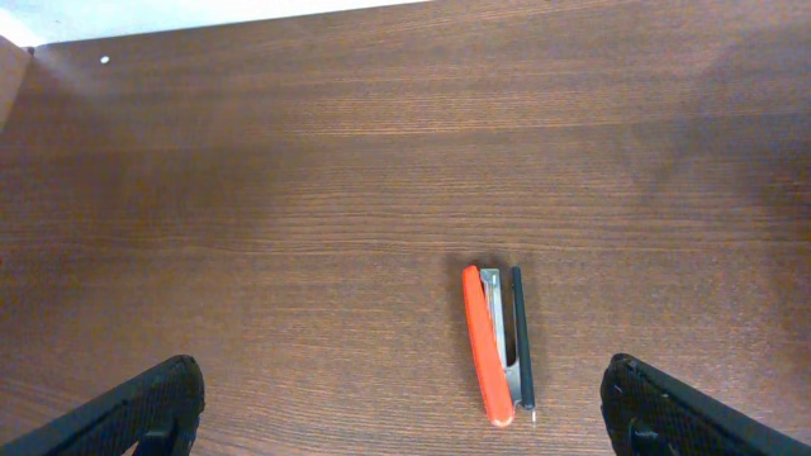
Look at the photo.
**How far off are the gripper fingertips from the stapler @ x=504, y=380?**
The stapler is 18.9 centimeters away.

